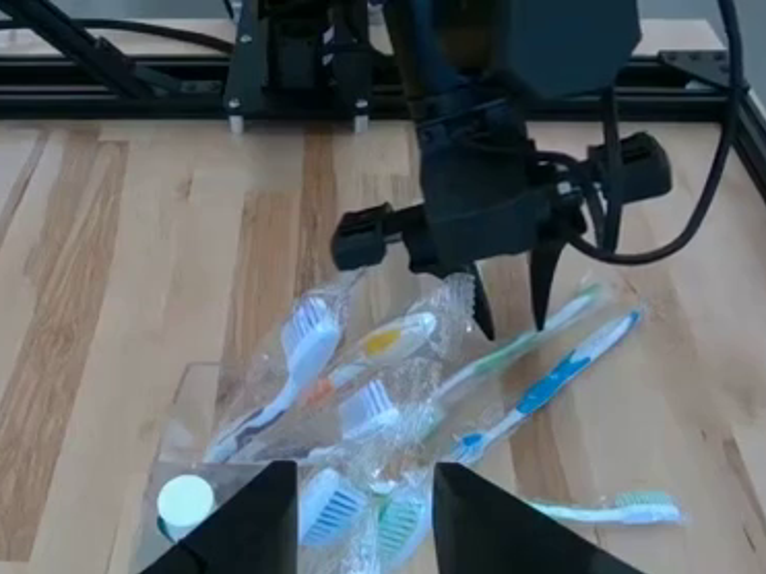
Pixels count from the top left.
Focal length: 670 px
Looking at this frame, how far are the fingertips from the toothbrush at (612,333)?
Options: 66.7 cm | 37.0 cm
37.0 cm
